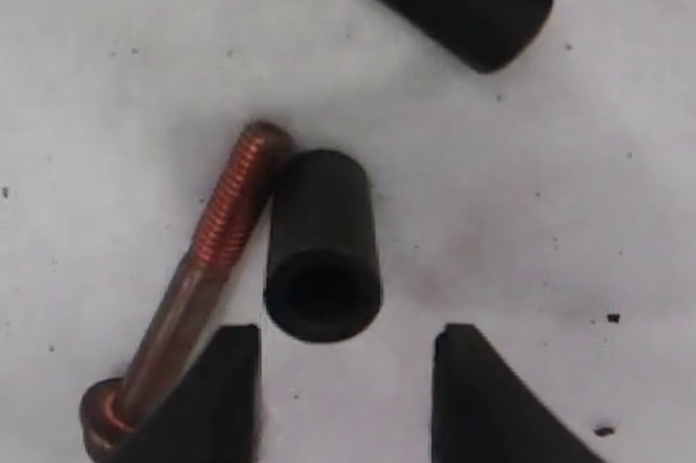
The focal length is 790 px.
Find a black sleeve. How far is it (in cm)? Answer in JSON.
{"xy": [323, 244], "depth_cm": 11.5}
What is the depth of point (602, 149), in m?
0.145
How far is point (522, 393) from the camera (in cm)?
9.3
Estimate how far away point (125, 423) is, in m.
0.155
